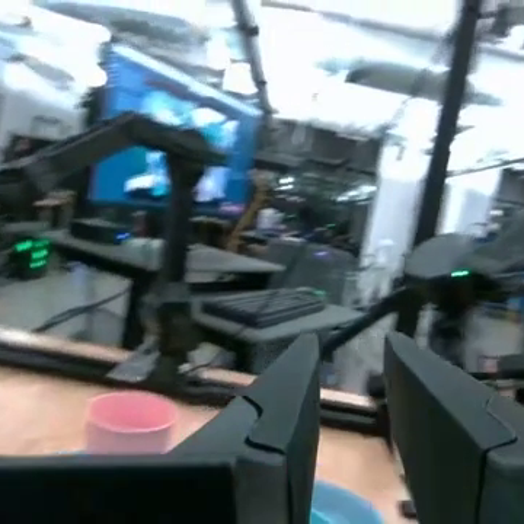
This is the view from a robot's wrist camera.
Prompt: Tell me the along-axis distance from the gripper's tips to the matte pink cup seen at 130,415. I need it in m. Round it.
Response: ~0.29 m

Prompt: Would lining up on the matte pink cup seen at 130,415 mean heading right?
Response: No

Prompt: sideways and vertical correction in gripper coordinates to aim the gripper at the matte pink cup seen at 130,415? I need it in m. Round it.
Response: Left 0.18 m; down 0.24 m

